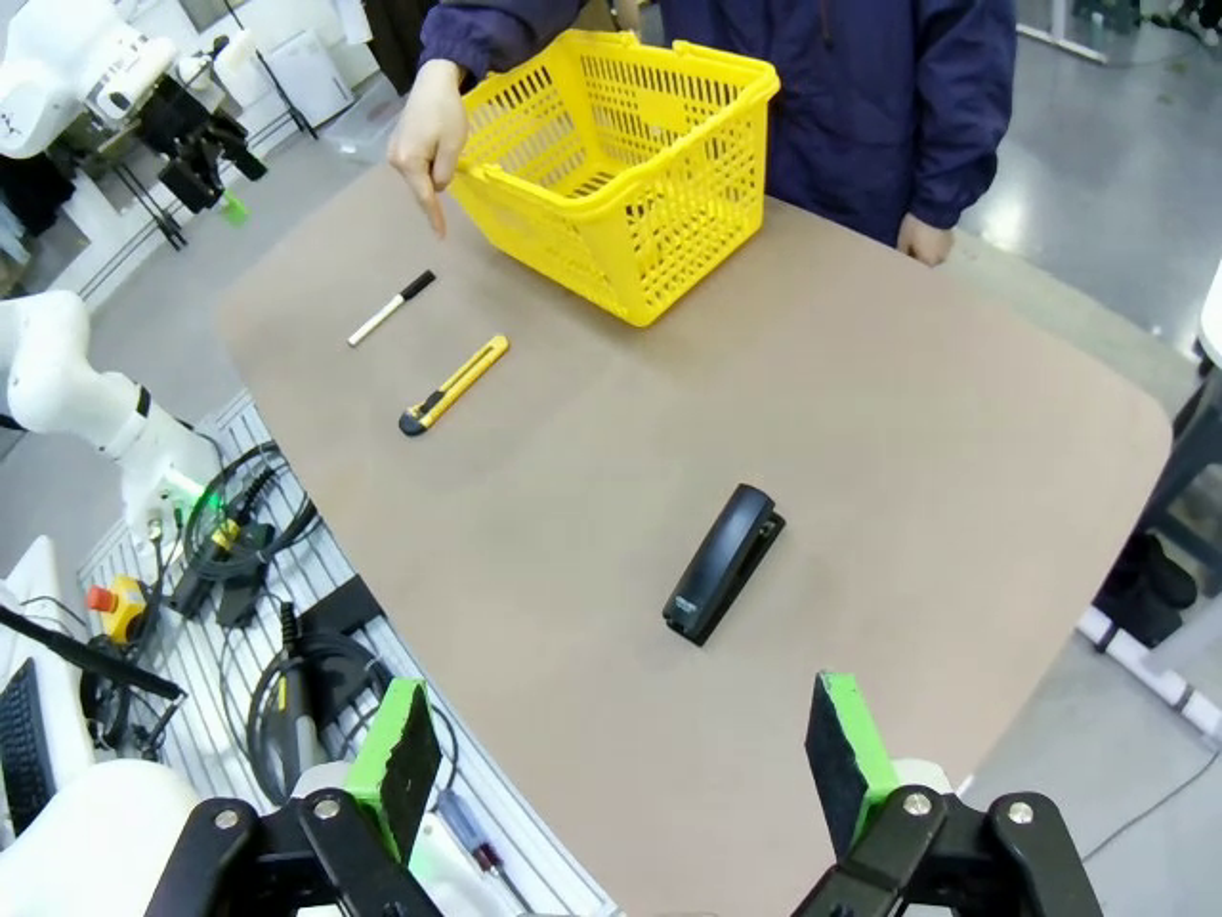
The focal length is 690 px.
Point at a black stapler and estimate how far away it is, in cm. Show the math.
Pixel: (724, 562)
Edges: (679, 632), (766, 496)
Span in the image = sqrt((766 - 679)^2 + (632 - 496)^2) = 161 px
Real span ≈ 11.6 cm
Distance from the camera = focal length * real span / span in the image = 690 * 11.6 / 161 = 49.7 cm
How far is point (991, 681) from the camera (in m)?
0.421
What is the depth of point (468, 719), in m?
0.519
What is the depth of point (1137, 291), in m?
1.559
